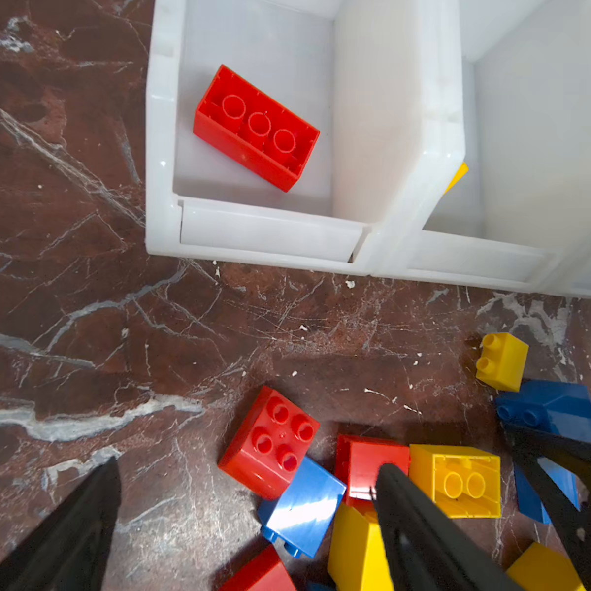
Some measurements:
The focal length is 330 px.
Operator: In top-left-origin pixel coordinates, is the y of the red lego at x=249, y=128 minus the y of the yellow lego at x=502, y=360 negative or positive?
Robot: negative
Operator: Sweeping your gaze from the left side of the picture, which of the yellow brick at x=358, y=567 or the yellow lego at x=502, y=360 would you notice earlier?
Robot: the yellow brick
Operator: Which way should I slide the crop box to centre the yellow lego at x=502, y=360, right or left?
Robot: right
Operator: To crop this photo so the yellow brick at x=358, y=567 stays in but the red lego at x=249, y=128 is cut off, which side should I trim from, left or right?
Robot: left
